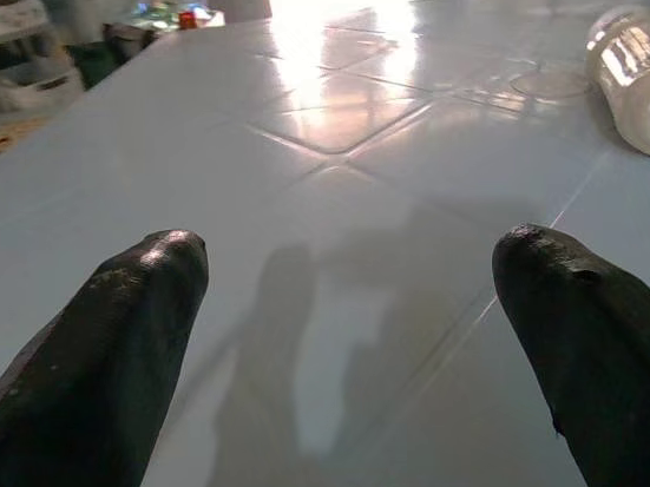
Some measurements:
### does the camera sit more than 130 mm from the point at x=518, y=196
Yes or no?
yes

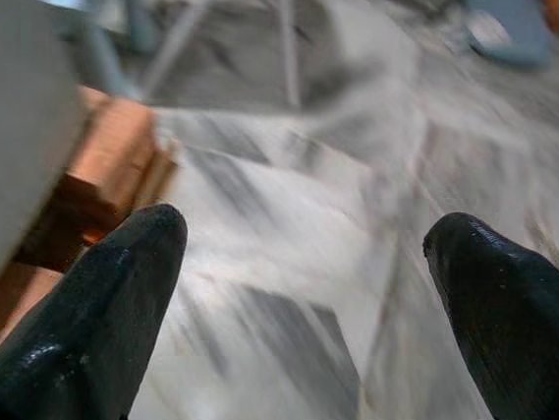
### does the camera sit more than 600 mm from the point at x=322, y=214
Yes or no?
yes

